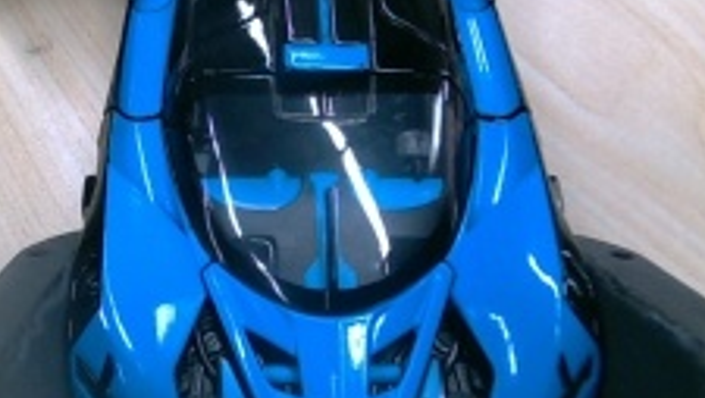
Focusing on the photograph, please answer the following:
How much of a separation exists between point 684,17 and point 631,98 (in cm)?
2.9

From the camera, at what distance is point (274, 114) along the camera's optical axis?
97 mm

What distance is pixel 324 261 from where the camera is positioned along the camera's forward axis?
90mm

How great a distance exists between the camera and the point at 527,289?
88mm

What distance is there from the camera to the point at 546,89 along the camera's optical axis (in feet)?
0.469

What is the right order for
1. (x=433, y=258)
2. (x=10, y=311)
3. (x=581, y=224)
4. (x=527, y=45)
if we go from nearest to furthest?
(x=10, y=311) < (x=433, y=258) < (x=581, y=224) < (x=527, y=45)

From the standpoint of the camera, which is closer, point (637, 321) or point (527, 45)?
point (637, 321)

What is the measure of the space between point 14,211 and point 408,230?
0.229 feet

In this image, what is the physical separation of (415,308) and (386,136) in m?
0.025

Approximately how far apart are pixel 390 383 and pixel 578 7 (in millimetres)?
106

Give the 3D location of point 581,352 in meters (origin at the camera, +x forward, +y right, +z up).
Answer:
(0.077, 0.025, -0.017)

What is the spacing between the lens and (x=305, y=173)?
0.313 ft

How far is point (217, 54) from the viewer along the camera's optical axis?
0.101 m

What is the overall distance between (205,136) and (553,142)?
7.0 cm

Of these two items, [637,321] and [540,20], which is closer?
[637,321]

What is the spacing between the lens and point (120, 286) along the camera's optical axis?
7.7 centimetres

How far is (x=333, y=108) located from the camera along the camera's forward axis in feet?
0.321

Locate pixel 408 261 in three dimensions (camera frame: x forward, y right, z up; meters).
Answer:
(0.092, 0.007, -0.008)

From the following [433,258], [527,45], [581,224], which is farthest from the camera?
[527,45]

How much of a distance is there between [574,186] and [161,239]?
0.078m

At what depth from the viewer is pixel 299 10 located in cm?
10.3

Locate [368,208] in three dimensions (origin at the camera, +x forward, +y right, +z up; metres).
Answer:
(0.095, 0.002, -0.001)

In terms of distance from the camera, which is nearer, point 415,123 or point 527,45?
point 415,123
